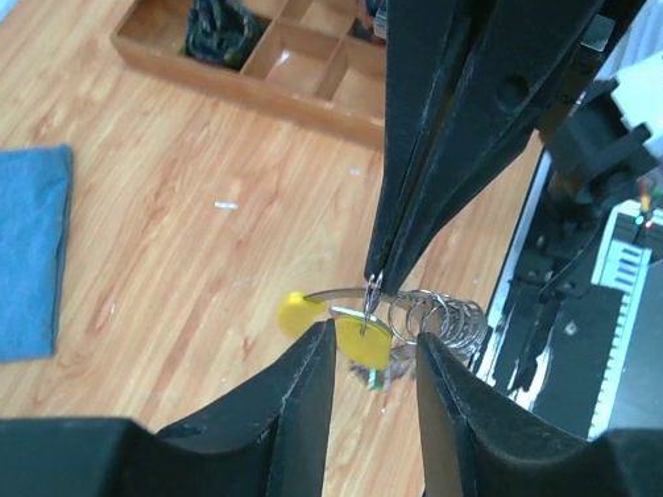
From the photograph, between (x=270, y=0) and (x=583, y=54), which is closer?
(x=583, y=54)

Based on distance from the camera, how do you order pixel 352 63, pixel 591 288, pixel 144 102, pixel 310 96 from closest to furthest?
pixel 591 288, pixel 310 96, pixel 352 63, pixel 144 102

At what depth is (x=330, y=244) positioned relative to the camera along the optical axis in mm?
536

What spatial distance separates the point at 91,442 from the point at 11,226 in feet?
2.068

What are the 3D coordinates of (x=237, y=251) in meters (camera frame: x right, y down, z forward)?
(-0.096, 0.003, 0.548)

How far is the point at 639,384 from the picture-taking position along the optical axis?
17.30 inches

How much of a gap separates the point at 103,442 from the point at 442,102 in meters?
0.127

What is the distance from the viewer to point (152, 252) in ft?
1.841

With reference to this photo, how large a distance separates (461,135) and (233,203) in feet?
1.484

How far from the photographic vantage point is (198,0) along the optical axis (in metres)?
0.581

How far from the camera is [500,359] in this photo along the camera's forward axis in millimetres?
468

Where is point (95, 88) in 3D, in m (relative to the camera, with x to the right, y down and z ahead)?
(-0.286, -0.193, 0.657)

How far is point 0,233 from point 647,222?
673 mm

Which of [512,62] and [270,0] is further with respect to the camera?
[270,0]

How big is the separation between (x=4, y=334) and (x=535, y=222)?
539 millimetres

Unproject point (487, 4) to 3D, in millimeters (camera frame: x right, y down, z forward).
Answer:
(38, -59, 124)

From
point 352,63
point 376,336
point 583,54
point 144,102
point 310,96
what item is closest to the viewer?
point 583,54

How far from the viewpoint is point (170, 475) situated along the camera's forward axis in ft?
0.141

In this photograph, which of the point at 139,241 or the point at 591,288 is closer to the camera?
the point at 591,288

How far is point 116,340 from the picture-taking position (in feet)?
1.737

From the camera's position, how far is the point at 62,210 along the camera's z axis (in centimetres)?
57.9

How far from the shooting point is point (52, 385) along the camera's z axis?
0.521m

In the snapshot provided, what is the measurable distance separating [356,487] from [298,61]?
0.473 meters
